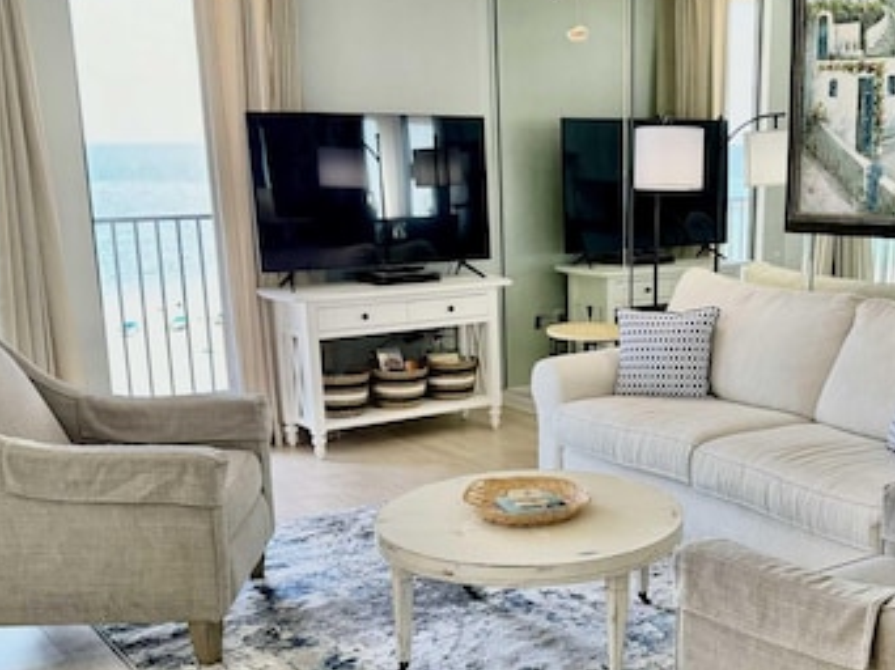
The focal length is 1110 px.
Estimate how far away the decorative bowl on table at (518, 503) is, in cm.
311.7
